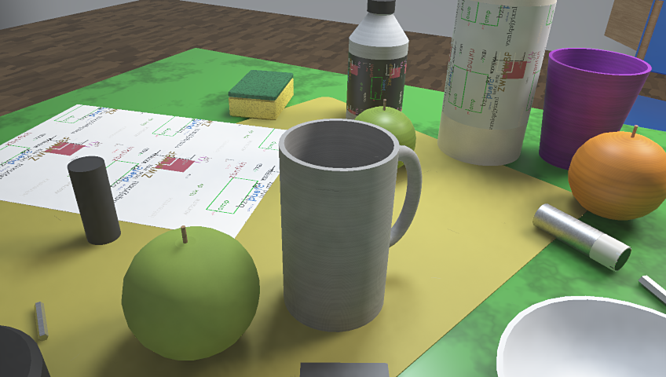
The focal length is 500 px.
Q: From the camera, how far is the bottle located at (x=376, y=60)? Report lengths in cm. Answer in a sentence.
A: In camera coordinates, the bottle located at (x=376, y=60) has a depth of 53.8 cm.
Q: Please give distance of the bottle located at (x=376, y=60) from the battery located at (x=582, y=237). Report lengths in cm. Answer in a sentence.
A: Taking depth into account, the bottle located at (x=376, y=60) and the battery located at (x=582, y=237) are 27.4 cm apart.
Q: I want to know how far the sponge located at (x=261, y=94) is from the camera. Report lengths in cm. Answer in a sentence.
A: The sponge located at (x=261, y=94) is at a depth of 58.4 cm.
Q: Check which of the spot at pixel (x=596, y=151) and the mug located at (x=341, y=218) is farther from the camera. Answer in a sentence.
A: Of the spot at pixel (x=596, y=151) and the mug located at (x=341, y=218), the more remote from the camera is the spot at pixel (x=596, y=151).
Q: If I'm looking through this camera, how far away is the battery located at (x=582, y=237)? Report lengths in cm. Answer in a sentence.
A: The camera is separated from the battery located at (x=582, y=237) by 38.0 cm.
